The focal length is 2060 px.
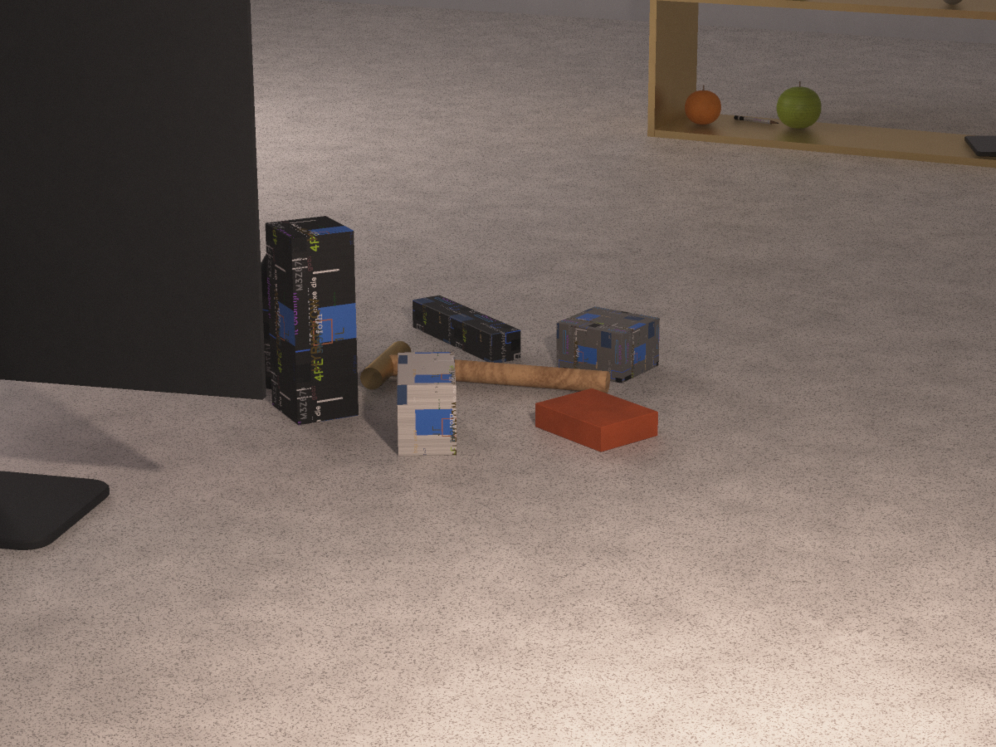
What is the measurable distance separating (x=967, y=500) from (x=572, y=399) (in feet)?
1.468

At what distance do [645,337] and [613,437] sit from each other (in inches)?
10.74

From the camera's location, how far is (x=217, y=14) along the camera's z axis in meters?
1.789

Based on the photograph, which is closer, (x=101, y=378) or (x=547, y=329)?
(x=101, y=378)

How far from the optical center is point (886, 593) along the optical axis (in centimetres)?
180.5

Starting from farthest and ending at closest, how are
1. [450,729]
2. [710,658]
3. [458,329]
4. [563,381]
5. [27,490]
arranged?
[458,329] → [563,381] → [27,490] → [710,658] → [450,729]

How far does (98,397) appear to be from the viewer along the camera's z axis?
92.08 inches

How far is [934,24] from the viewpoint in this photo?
16.189 feet

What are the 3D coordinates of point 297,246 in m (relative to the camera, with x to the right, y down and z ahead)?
(-0.213, -0.134, 2.186)

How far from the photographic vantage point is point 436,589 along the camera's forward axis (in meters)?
1.816

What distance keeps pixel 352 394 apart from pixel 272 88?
217.7 centimetres

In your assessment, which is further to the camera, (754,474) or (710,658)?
(754,474)

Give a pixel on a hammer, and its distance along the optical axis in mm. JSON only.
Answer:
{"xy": [493, 373], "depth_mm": 2365}

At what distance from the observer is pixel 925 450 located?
2159mm

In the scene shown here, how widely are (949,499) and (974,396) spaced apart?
1.106 ft

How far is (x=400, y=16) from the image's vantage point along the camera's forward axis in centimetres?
538.9

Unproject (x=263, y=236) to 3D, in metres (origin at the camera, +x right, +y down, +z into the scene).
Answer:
(-0.350, -0.205, 3.076)

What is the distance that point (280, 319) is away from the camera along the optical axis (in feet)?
7.363
